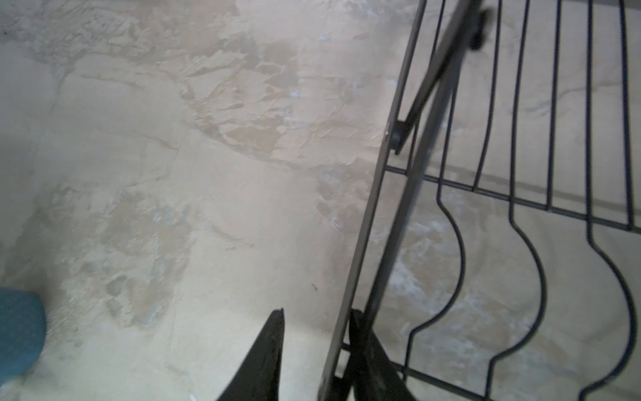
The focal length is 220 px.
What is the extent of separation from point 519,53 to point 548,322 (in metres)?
0.165

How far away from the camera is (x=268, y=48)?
0.654 feet

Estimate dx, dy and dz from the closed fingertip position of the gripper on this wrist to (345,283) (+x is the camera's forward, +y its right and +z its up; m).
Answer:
(0.045, 0.017, 0.002)

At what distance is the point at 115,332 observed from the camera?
0.492ft

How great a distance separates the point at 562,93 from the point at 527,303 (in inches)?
5.21

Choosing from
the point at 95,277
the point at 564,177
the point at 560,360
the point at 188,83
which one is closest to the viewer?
the point at 560,360

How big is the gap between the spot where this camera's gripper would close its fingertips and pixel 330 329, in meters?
0.046

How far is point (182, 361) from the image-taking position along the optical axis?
0.141 m

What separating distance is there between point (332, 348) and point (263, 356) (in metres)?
0.076

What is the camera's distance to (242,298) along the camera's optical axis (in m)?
0.147

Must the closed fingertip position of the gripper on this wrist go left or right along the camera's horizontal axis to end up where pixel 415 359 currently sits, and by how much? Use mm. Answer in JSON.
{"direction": "right", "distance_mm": 54}

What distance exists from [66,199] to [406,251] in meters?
0.261

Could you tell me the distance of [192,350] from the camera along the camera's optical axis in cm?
14.3

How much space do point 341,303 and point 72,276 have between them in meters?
0.194

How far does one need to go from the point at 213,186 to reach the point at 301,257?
8.4cm

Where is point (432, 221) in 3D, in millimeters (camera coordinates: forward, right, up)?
(142, 73, -13)

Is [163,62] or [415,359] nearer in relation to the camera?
[415,359]

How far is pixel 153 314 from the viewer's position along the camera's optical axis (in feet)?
0.493

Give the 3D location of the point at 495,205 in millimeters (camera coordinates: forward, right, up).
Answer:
(139, 110, -4)

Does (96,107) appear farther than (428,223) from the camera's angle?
Yes

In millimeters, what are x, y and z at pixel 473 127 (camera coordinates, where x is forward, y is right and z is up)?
(152, 106, 45)

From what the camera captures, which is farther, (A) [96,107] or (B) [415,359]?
(A) [96,107]

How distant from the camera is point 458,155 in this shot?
0.149 meters

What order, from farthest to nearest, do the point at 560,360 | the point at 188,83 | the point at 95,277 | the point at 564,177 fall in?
the point at 188,83, the point at 95,277, the point at 564,177, the point at 560,360

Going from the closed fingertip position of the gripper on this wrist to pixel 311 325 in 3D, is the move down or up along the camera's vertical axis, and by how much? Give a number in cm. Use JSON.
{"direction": "down", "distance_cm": 2.2}

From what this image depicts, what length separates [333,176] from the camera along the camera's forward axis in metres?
0.162

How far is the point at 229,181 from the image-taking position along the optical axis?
0.170 metres
